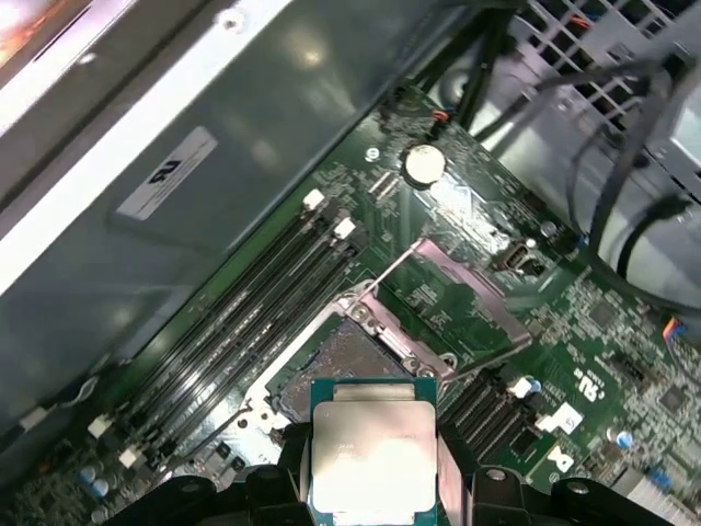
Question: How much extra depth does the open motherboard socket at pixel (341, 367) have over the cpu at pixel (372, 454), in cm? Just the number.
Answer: 7.1

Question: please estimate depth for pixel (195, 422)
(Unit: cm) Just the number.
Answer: 21.9

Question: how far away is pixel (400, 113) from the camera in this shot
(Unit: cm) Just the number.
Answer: 22.9

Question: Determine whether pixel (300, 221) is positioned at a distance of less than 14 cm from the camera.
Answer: no

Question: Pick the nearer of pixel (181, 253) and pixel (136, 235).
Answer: pixel (136, 235)

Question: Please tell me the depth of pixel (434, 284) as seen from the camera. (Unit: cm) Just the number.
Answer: 22.7

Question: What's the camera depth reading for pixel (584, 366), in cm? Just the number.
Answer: 22.7

